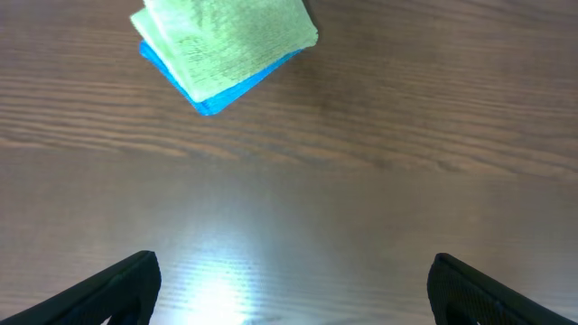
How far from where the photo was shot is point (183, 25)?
10.74 inches

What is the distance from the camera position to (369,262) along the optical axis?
351 mm

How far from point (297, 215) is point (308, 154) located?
0.073 meters

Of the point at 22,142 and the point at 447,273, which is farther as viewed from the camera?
the point at 22,142

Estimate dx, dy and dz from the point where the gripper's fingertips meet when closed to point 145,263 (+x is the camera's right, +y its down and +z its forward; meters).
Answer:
(-0.043, -0.003, -0.007)

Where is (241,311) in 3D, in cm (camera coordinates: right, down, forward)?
(-5.8, 17.3, 34.1)

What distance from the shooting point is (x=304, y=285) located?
0.346m

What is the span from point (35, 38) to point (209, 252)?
0.317 metres

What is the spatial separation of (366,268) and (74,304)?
0.335 meters

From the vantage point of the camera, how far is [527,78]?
14.58 inches

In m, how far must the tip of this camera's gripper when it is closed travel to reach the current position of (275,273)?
0.267

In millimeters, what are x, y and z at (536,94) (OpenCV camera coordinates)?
(314, -88, 370)

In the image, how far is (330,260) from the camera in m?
0.348

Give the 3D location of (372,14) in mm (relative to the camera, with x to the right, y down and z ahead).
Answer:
(100, -183, 360)

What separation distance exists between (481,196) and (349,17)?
10.87 inches

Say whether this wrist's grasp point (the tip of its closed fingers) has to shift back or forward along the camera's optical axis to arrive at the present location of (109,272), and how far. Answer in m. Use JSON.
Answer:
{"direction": "back", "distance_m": 0.020}

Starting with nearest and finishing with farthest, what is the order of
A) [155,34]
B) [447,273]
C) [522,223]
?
1. [447,273]
2. [155,34]
3. [522,223]

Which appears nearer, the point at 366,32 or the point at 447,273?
the point at 447,273

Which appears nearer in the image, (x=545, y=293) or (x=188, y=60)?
(x=188, y=60)

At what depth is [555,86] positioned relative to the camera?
37.2 centimetres

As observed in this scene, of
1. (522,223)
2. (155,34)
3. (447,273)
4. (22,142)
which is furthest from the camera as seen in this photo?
(522,223)

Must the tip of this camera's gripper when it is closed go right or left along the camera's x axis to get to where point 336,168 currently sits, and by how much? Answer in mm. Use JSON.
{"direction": "right", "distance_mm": 55}

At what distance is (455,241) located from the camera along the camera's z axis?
35.9 centimetres

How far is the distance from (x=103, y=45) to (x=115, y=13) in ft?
0.134

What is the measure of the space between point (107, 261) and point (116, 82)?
20.6 cm

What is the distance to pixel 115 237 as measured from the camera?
333 millimetres

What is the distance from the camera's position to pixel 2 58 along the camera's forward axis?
1.087 ft
